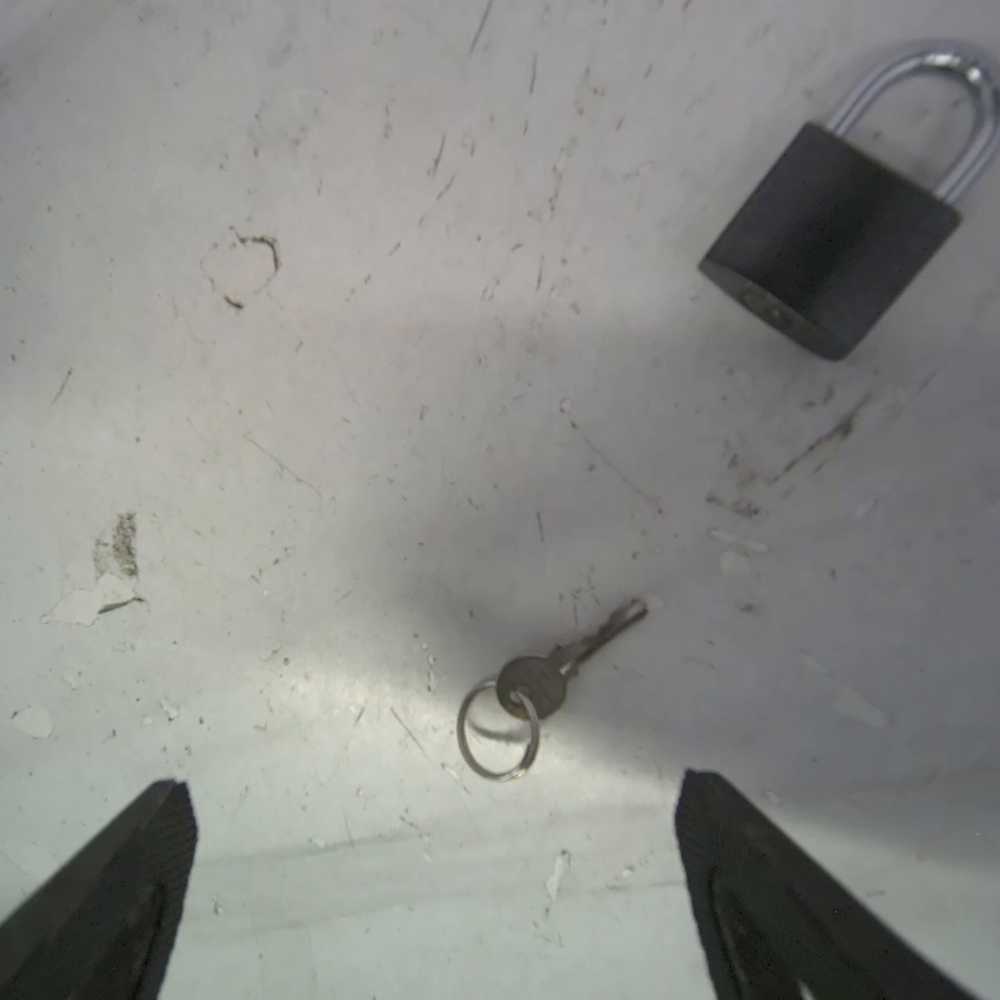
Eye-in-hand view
Query: In the picture, does the path from the padlock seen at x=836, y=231 to the key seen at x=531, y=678 go down or up?
Result: Down.
Query: Which direction, right or left, gets the key over to the padlock?
Result: Right.
